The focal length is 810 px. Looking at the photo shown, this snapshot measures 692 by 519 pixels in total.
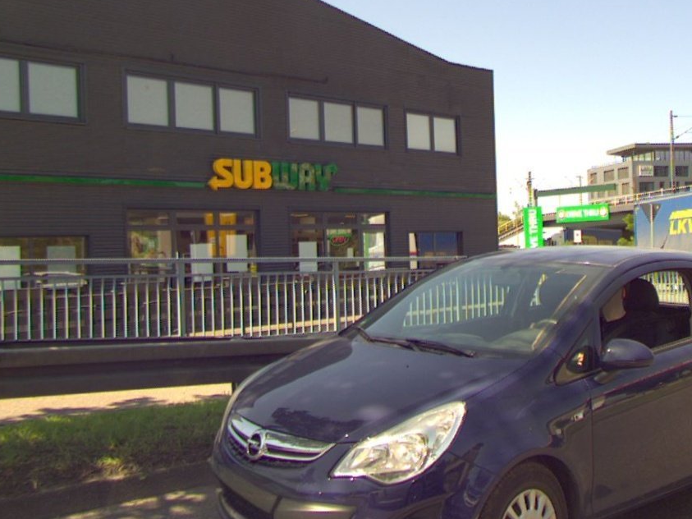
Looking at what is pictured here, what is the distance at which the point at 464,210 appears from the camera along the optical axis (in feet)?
82.3

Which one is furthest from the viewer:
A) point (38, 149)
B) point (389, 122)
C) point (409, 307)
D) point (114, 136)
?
point (389, 122)

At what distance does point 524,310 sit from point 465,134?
2016 centimetres

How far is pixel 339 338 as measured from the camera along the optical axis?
14.2ft

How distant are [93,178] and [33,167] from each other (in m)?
1.24

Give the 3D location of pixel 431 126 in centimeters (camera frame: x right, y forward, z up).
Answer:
(257, 2434, 383)

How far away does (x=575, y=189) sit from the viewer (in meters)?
21.2

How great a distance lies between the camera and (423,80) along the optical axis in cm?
2385

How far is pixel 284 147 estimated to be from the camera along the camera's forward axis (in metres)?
20.4

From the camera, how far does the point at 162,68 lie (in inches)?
713

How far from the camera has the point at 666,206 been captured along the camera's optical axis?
114 ft

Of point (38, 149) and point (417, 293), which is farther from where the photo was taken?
point (38, 149)

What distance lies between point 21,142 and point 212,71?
4798 millimetres

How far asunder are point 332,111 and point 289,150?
1994 millimetres

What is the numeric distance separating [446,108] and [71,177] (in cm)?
1208

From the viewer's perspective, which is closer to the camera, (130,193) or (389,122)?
(130,193)

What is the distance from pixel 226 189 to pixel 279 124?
2303 millimetres

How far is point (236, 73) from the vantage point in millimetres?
19494

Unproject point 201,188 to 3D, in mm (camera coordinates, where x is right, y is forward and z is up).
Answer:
(-3312, 18739, 1573)

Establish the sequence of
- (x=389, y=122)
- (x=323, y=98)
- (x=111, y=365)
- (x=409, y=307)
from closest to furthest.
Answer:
(x=409, y=307), (x=111, y=365), (x=323, y=98), (x=389, y=122)

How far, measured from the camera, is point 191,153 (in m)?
18.5

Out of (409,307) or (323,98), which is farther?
(323,98)

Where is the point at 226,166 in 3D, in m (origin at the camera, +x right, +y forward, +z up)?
(-2.80, 19.15, 2.11)
